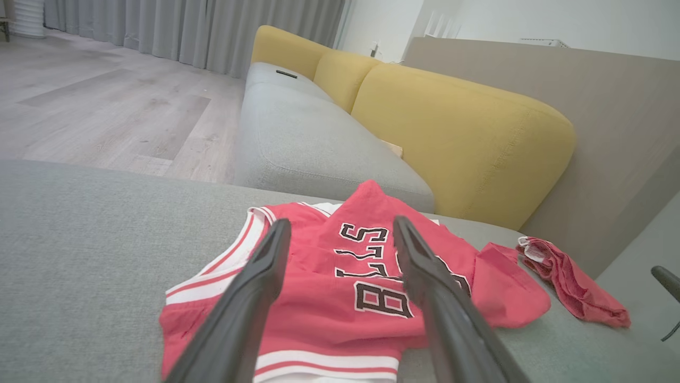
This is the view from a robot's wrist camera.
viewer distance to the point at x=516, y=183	74.3 cm
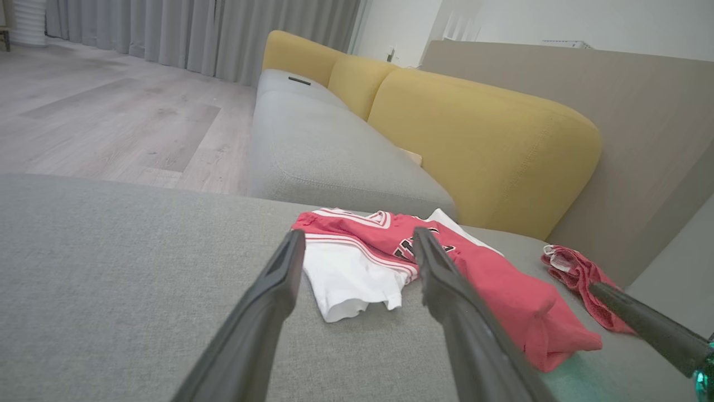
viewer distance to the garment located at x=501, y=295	26.7 cm
